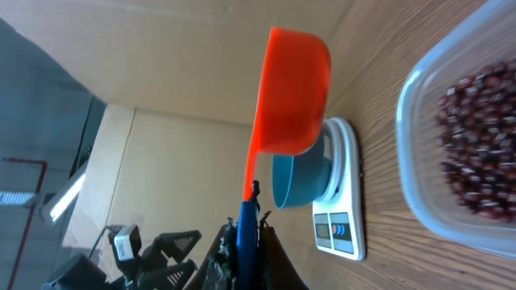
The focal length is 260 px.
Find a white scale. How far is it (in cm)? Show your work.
Location: (335, 209)
Edge pixels: (331, 118), (340, 255)
Size in the image = √((340 - 331)² + (255 - 118)²) = 137 px
True size ≈ 21.0 cm
Distance = focal length · true size / size in the image = 260 · 21.0 / 137 = 39.9 cm
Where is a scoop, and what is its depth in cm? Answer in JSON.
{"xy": [294, 83], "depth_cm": 10.9}
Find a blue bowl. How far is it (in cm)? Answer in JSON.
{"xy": [301, 170], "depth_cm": 36.8}
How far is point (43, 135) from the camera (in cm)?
297.0
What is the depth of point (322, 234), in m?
0.457
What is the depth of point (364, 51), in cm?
41.2
